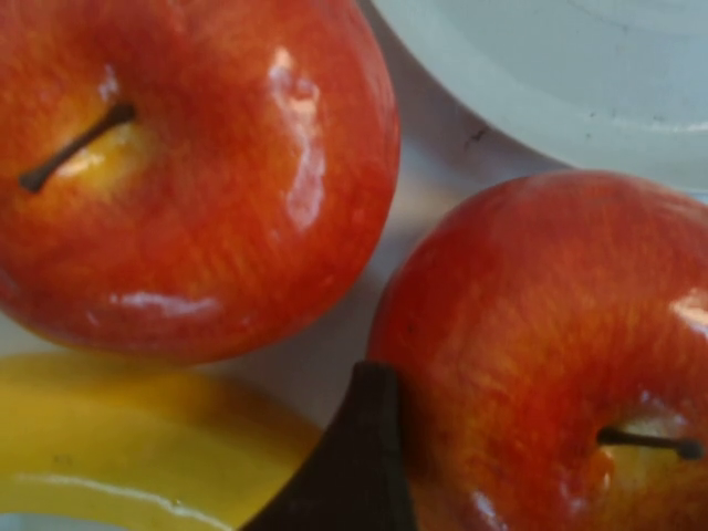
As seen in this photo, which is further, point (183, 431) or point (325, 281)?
point (183, 431)

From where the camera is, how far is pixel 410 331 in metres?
0.115

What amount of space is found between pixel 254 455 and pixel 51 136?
0.086 m

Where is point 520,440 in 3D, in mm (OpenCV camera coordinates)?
(26, 25, 103)

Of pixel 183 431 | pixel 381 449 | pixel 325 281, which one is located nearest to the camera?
pixel 381 449

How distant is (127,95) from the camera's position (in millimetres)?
95

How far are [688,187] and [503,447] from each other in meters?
0.092

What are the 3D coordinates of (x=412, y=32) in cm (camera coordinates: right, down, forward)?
(1.4, -5.4, 14.9)

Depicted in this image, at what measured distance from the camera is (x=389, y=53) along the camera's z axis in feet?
0.510

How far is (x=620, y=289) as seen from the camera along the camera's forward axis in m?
0.104

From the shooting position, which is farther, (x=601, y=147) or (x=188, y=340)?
(x=601, y=147)

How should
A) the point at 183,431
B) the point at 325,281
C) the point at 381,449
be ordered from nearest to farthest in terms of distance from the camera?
the point at 381,449
the point at 325,281
the point at 183,431

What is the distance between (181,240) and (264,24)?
0.107 feet

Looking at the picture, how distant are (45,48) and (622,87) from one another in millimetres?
122

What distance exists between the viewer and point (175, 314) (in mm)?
101

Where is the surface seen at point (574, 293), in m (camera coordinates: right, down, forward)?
(0.035, 0.003, 0.104)

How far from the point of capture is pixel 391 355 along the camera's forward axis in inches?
4.63

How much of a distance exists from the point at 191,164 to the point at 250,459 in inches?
3.14

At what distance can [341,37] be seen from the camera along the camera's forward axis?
10.3cm

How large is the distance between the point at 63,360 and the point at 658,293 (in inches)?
5.03

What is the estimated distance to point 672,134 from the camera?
0.157 meters

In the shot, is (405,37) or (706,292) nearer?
(706,292)

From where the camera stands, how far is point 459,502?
10.6 centimetres
